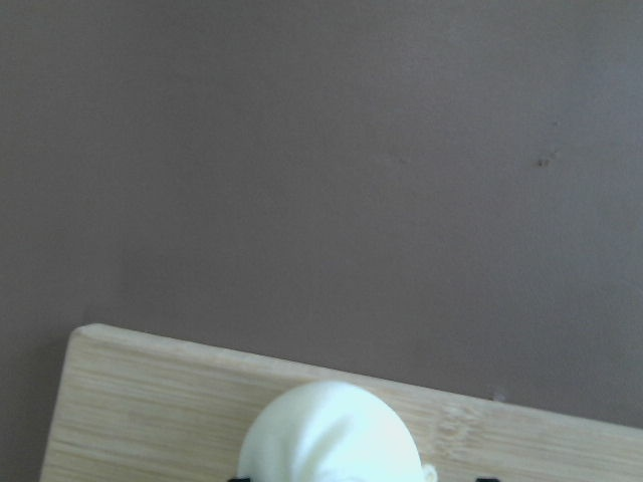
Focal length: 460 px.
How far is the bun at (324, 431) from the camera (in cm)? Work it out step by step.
Real size ~ 5.2 cm
Edge pixels: (248, 431), (409, 431)
Apparent size = 409 - 248 = 161 px
Distance = focal length * real size / apparent size = 460 * 5.2 / 161 = 14.9 cm
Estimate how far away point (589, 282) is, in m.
0.18
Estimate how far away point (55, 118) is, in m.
0.20
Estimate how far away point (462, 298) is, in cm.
18.6
